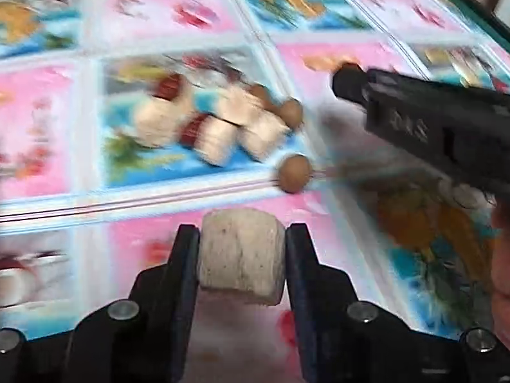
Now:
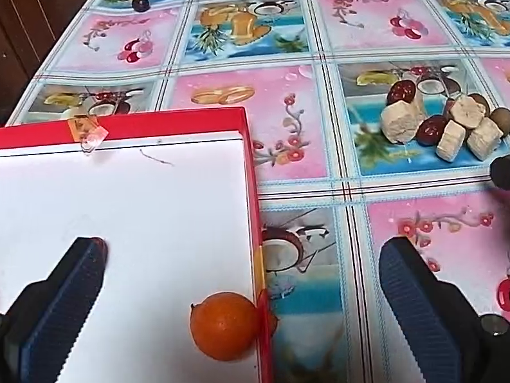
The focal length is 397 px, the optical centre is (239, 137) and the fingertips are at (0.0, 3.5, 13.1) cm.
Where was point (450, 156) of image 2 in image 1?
[217, 159]
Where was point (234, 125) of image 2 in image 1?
out of view
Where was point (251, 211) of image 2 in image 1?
out of view
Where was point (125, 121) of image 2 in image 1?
out of view
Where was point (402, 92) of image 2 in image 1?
[164, 88]
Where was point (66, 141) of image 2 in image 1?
out of view
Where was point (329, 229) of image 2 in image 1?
[64, 255]
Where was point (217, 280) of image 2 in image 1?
out of view
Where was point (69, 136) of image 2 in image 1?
out of view
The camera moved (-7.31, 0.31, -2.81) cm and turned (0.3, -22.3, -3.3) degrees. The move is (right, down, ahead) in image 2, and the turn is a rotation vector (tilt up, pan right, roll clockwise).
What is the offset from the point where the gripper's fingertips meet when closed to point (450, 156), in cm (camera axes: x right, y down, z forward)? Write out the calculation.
Same point in image 1: (217, 159)
Lens distortion: too large to triangulate
Depth by eye ≈ 24.6 cm
Right of the camera ≈ 14.5 cm
Down from the camera ≈ 1.2 cm
From the fingertips = (right, down, depth) − fingertips = (14.5, 1.2, 24.6) − (0.0, 3.5, 13.1) = (14.5, -2.3, 11.5) cm
Would the fingertips close on that exact spot? no
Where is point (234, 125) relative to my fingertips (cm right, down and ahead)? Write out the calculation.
Same point in image 1: out of view, so can't triangulate
Depth by eye ≈ 28.8 cm
Right of the camera = (x − centre x) × depth ÷ focal length = (234 − 239) × 28.8 ÷ 397 = -0.4 cm
Down from the camera = (y − centre y) × depth ÷ focal length = (125 − 137) × 28.8 ÷ 397 = -0.9 cm
From the fingertips = (right, down, depth) − fingertips = (-0.4, -0.9, 28.8) − (0.0, 3.5, 13.1) = (-0.4, -4.4, 15.7) cm
Would the fingertips close on that exact spot? no
